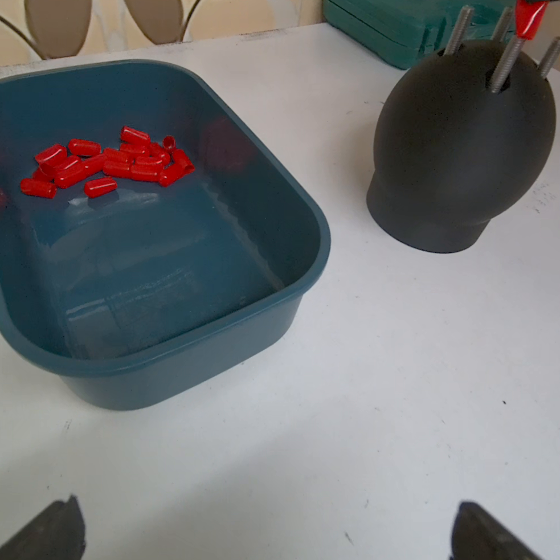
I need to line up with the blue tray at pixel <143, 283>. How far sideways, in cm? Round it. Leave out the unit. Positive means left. 8
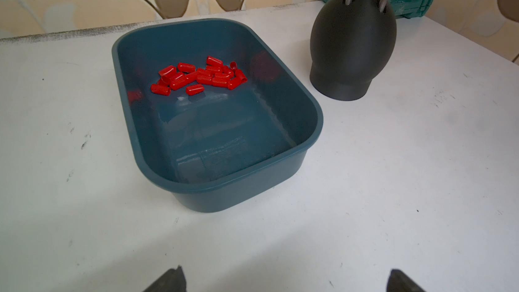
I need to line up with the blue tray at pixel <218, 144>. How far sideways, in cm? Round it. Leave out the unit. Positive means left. 8
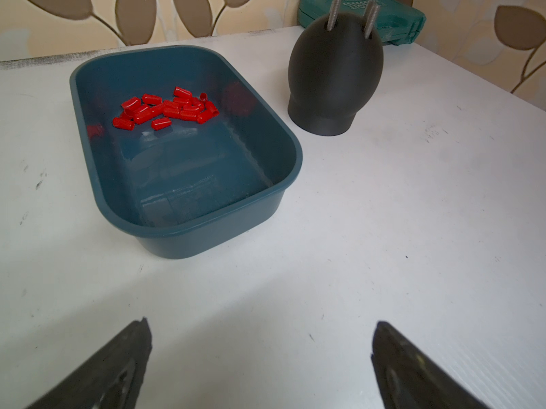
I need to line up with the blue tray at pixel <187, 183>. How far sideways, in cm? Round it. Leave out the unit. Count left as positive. 8
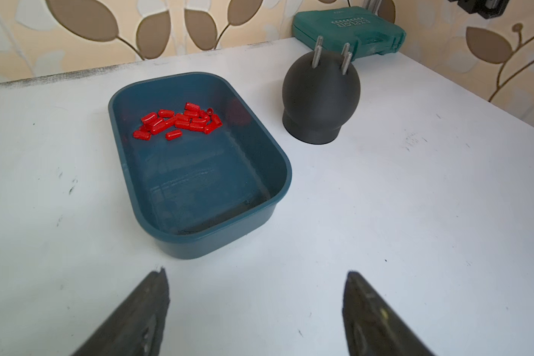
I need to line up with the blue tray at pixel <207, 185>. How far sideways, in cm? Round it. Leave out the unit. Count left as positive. 6
